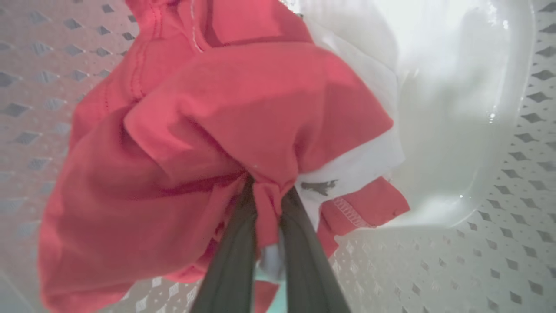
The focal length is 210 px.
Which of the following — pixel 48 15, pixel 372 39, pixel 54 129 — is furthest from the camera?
pixel 372 39

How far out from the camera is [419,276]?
0.507ft

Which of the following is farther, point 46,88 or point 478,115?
point 478,115

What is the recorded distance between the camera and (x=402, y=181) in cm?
17.6

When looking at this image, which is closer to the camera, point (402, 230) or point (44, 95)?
point (44, 95)

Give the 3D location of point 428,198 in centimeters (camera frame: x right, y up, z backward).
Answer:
(12.3, -3.8, -17.1)

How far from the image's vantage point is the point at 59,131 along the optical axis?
0.118m

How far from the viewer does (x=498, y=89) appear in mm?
122

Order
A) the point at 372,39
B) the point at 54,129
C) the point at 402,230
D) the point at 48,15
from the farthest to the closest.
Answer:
the point at 402,230 → the point at 372,39 → the point at 54,129 → the point at 48,15

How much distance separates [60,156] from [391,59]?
0.219 meters

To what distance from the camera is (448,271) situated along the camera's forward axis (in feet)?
0.479

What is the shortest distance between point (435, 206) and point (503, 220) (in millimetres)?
46

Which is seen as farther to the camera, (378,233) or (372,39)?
(378,233)

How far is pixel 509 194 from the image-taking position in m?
0.122

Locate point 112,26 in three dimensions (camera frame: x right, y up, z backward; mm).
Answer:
(-101, 76, -126)

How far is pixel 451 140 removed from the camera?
154 millimetres

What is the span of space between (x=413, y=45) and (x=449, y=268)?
0.159m

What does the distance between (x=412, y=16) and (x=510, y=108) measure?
0.261 feet

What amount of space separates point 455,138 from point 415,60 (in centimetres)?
6.3

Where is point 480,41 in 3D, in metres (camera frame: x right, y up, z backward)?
(0.120, 0.065, -0.120)

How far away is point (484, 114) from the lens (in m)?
0.133

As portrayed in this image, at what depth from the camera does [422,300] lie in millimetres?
141

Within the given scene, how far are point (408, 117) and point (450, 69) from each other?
41 millimetres
